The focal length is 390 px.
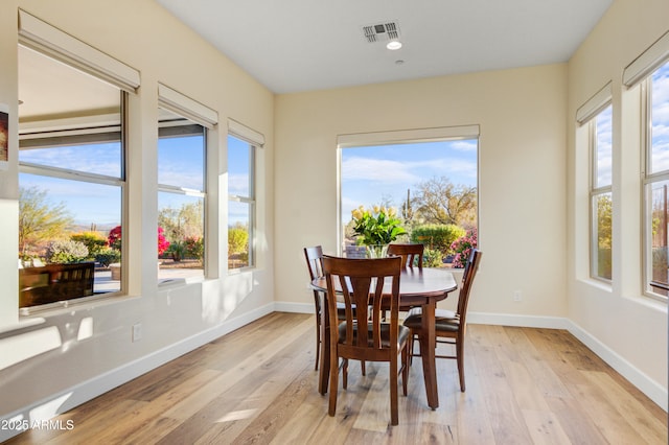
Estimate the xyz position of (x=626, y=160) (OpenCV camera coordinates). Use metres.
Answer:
(2.24, -0.48, 2.95)

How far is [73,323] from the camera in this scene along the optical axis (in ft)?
7.81

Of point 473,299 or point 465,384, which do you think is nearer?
point 465,384

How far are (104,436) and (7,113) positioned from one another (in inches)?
71.2

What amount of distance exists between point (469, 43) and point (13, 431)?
14.8ft

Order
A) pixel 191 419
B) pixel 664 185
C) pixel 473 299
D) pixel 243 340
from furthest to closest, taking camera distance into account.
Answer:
pixel 473 299, pixel 243 340, pixel 664 185, pixel 191 419

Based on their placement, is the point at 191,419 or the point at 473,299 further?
the point at 473,299

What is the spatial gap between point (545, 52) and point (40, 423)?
5120mm

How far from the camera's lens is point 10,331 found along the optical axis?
2.04m

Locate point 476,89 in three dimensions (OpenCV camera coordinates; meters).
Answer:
(1.65, -1.56, 4.50)

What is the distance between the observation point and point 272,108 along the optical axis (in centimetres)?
520

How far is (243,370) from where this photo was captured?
119 inches

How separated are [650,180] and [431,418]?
7.68 ft

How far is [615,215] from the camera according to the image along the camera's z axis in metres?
3.08

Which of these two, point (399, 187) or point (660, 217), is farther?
point (399, 187)

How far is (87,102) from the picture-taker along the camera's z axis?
2.70 metres

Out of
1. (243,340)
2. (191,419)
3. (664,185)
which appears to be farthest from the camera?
(243,340)

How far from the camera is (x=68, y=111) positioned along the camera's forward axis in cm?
255

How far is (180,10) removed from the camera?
10.6 feet

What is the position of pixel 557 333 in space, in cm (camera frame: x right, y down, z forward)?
(234, 117, 404)

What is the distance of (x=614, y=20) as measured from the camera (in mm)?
3088

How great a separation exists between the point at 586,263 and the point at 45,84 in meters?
4.81

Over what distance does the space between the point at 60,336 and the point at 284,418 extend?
143 centimetres
